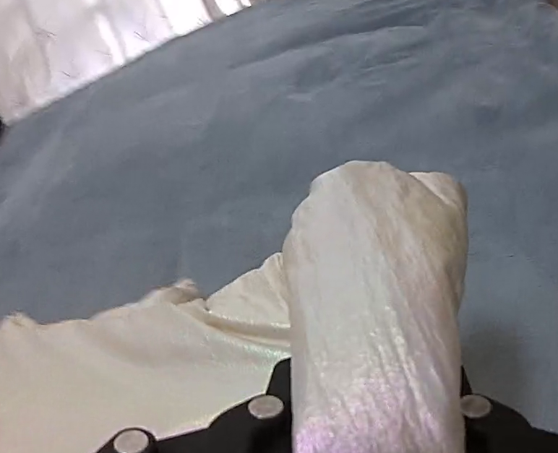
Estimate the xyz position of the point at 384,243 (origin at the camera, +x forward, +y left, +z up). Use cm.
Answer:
(10.7, -2.6, -0.4)

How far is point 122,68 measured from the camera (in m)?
1.062

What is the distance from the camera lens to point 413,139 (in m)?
0.395

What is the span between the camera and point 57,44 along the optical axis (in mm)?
1128

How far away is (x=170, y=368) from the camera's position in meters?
0.275

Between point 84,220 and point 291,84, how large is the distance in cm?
32.5

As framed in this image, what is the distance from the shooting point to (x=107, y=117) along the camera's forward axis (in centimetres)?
79.8

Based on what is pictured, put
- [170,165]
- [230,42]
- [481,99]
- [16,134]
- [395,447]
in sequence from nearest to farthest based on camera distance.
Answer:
1. [395,447]
2. [481,99]
3. [170,165]
4. [230,42]
5. [16,134]

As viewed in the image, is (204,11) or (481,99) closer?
(481,99)

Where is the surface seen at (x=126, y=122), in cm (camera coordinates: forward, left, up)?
(71.9, 26.6, 17.1)

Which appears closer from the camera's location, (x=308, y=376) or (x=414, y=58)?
(x=308, y=376)

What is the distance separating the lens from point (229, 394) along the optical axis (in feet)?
0.761

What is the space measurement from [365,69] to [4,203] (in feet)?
2.230

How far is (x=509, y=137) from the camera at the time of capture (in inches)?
13.62

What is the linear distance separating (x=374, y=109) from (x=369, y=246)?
1.241 feet

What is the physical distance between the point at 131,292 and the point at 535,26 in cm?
56.8

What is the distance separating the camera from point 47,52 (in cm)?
113.8

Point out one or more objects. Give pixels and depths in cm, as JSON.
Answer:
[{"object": "bedspread", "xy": [509, 113], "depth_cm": 36.8}]
